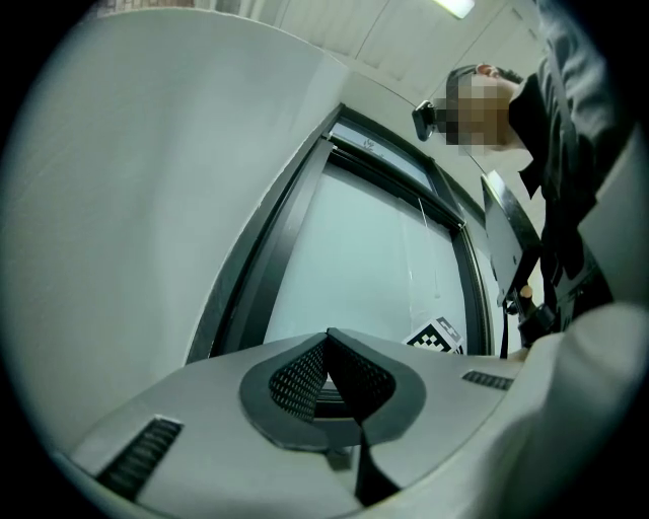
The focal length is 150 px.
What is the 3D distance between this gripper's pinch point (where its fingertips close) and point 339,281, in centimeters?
27.0

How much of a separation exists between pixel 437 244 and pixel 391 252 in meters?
0.34

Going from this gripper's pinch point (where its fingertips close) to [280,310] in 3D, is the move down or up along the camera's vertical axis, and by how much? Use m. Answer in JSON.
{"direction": "down", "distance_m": 0.055}

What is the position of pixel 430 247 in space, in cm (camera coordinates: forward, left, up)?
(59.4, -46.0, 4.8)

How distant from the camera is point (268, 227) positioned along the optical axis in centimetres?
29.1

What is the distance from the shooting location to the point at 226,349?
18.8 cm

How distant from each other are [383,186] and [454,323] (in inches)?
25.16

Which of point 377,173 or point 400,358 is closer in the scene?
point 400,358

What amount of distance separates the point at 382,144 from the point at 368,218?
3.065 feet

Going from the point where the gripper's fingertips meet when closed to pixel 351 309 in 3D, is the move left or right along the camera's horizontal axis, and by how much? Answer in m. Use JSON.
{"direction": "right", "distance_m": 0.055}

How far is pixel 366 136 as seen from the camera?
0.94 metres

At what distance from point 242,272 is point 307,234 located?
0.683ft

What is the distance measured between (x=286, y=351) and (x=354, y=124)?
57.90 inches

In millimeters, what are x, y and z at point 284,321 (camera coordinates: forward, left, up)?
(296, 84, -130)

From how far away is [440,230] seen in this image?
2.304ft

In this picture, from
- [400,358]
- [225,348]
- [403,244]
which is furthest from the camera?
[403,244]

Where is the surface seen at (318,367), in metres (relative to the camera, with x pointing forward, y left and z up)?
(0.089, 0.004, -0.072)

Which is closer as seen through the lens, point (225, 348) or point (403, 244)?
point (225, 348)

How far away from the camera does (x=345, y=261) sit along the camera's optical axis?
409mm

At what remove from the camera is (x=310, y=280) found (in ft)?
1.16

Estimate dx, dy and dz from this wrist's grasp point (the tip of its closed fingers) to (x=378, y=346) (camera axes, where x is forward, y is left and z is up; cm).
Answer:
(-2.9, -2.3, 0.2)

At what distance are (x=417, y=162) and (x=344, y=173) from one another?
1073 millimetres

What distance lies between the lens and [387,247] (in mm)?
491

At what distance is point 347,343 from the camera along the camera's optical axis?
3.36 inches

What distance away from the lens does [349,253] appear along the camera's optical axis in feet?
1.39

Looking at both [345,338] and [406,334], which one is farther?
[406,334]

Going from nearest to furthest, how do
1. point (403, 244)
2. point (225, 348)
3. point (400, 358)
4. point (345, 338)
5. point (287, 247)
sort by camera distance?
1. point (400, 358)
2. point (345, 338)
3. point (225, 348)
4. point (287, 247)
5. point (403, 244)
